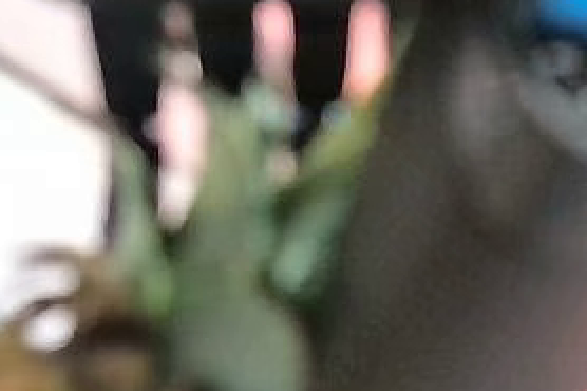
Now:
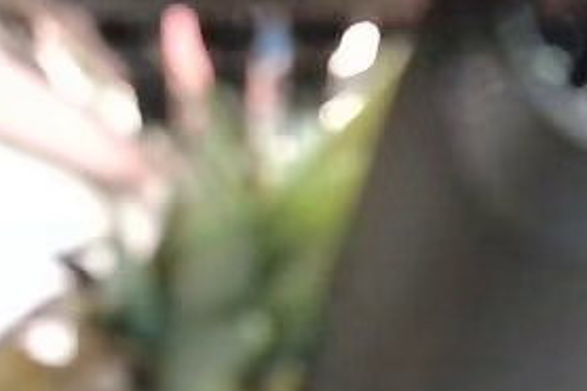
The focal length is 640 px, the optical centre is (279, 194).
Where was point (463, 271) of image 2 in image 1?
on the gripper
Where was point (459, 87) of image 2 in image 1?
on the gripper
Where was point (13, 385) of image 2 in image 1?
moved
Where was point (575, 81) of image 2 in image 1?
on the gripper
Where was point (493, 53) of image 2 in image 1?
on the gripper
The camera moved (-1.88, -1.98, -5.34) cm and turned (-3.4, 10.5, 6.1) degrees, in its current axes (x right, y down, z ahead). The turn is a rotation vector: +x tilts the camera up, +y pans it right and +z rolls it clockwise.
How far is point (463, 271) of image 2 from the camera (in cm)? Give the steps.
In image 1: it moves with the camera, so can't triangulate
Estimated depth ≈ 5.4 cm
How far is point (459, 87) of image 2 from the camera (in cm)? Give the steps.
In image 1: it moves with the camera, so can't triangulate
Estimated depth ≈ 4.9 cm
